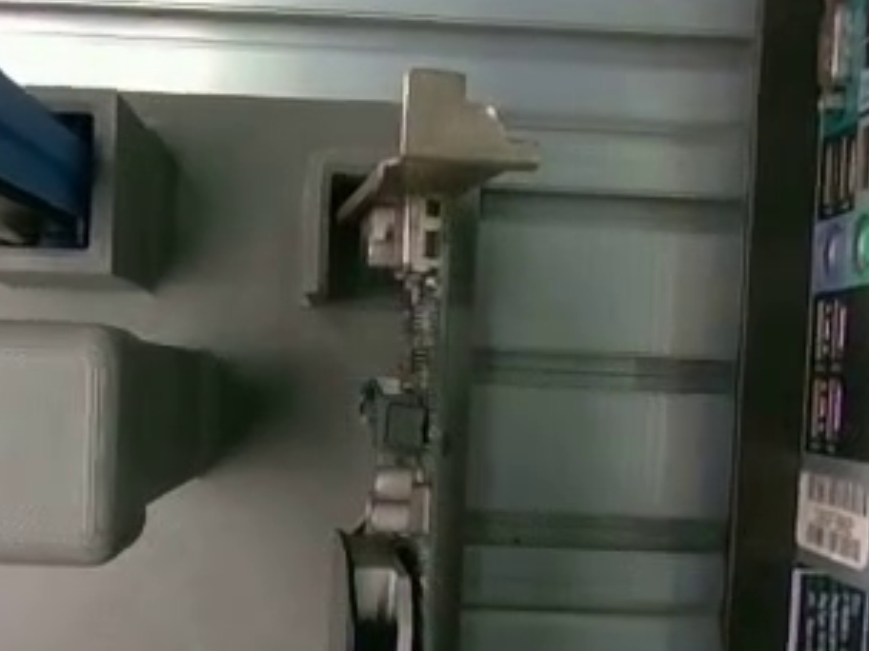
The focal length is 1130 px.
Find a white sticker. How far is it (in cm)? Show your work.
Position in the image: (833, 506)
Edges: (831, 561), (839, 479)
Span in the image = √((839 - 831)² + (561 - 479)²) = 82 px
Physical span ≈ 1.8 cm
Depth = focal length × physical span / span in the image = 1130 × 1.8 / 82 = 24.8 cm
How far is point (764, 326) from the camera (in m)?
0.262
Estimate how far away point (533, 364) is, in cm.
27.8
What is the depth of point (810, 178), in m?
0.259
